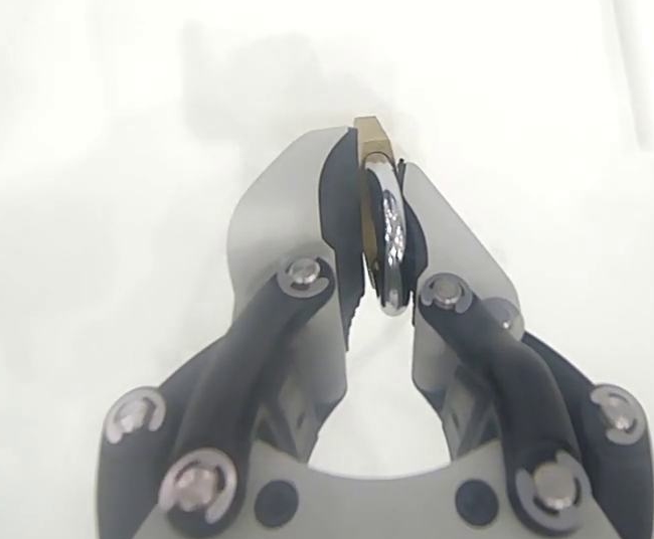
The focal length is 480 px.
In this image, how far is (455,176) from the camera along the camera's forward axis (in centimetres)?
16.7

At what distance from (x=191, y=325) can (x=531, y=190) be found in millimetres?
132

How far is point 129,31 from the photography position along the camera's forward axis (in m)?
0.143

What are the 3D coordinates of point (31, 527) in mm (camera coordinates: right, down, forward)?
(-112, 97, 211)

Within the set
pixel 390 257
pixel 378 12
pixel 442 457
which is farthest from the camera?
pixel 442 457

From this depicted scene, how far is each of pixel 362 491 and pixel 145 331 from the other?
5.22 inches

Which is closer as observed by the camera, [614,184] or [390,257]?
[390,257]

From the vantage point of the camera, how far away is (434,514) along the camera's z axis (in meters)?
0.065

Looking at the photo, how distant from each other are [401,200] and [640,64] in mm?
121

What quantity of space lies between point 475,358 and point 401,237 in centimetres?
3.6

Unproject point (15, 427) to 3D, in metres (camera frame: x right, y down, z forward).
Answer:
(-0.110, 0.055, 0.193)

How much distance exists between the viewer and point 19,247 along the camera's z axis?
0.549 feet

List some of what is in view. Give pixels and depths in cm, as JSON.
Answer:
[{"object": "lock", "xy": [373, 140], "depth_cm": 12.2}]

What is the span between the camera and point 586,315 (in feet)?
0.638

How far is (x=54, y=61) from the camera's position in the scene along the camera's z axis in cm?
14.5

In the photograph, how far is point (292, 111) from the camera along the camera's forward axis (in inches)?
6.09

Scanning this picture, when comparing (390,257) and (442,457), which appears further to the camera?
(442,457)

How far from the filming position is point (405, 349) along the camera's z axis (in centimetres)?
19.3
